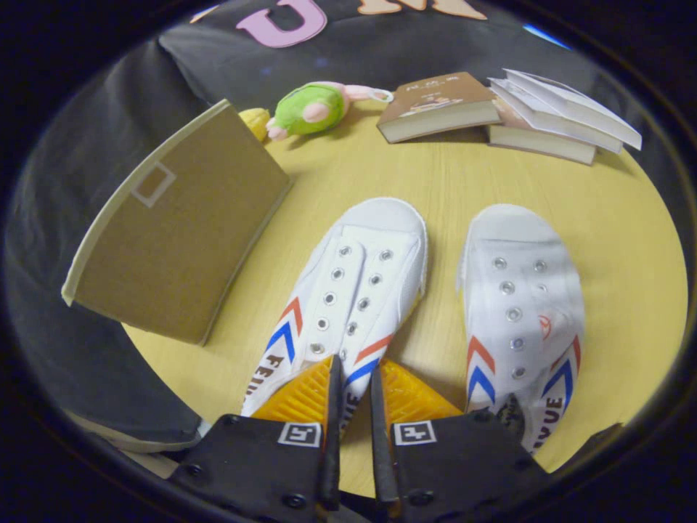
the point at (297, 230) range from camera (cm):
28
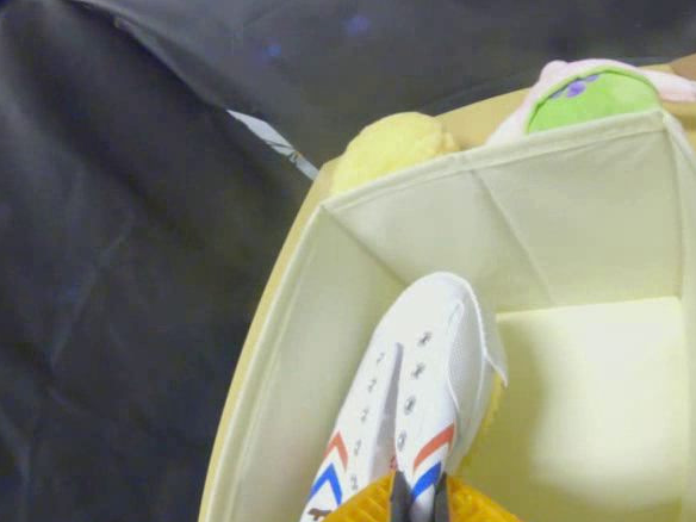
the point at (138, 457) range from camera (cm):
50
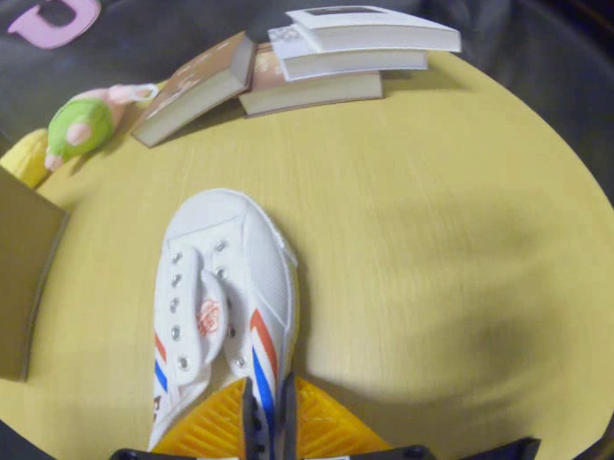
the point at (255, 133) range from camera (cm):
31
